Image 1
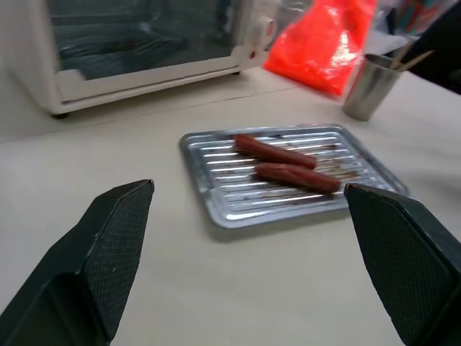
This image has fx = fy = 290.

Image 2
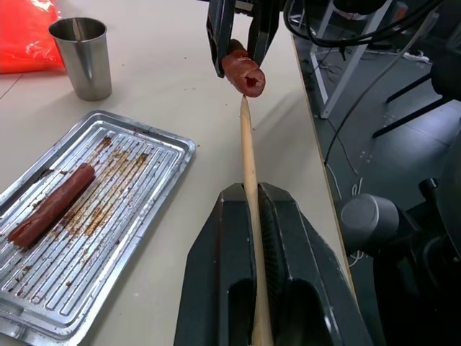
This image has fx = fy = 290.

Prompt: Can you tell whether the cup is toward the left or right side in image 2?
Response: left

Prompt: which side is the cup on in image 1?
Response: right

